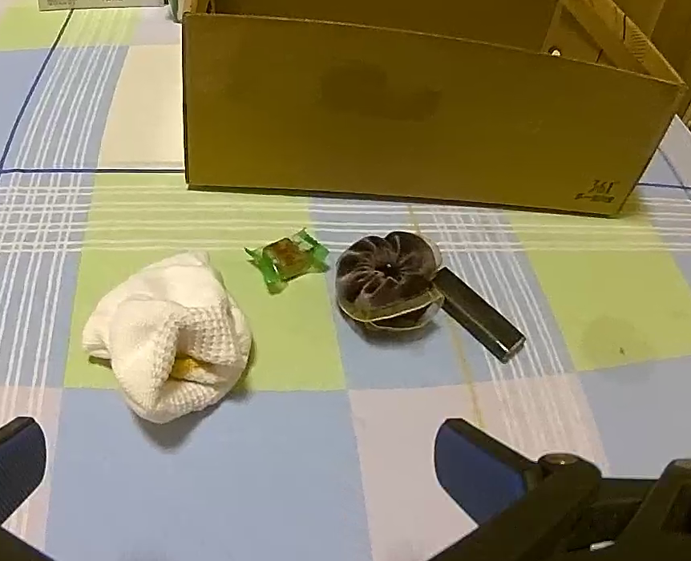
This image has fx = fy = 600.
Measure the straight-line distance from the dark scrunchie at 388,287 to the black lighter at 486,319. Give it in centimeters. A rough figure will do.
7cm

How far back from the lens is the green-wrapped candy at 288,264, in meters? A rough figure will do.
0.35m

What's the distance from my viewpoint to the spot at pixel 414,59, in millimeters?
326mm

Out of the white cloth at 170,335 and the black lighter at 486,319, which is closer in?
the white cloth

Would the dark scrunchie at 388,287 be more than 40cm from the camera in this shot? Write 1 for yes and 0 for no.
0

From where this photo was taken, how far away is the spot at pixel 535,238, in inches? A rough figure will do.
17in

